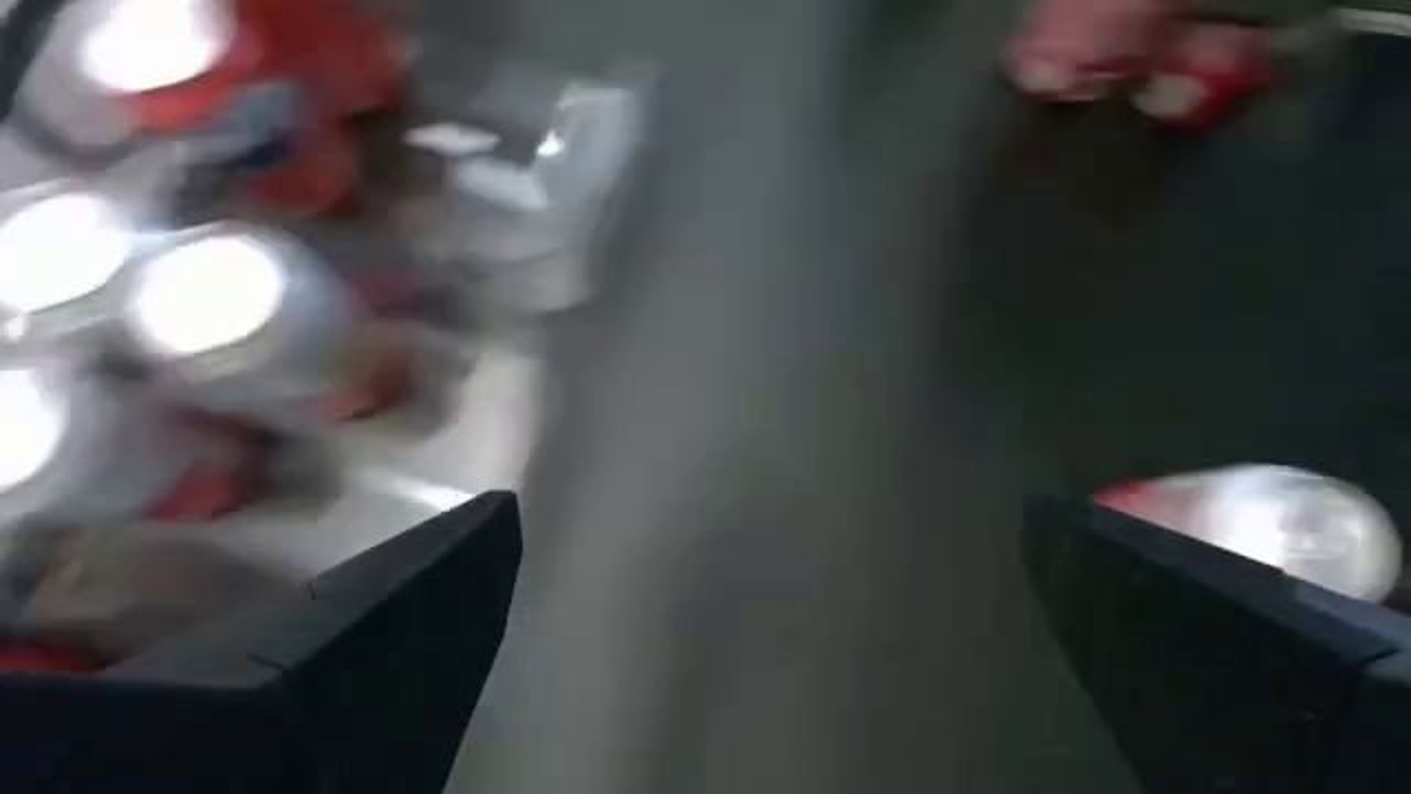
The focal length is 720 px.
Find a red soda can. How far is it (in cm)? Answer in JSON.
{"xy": [1081, 47], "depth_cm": 39.5}
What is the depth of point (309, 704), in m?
0.063
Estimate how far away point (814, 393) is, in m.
0.413
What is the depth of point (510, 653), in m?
0.383
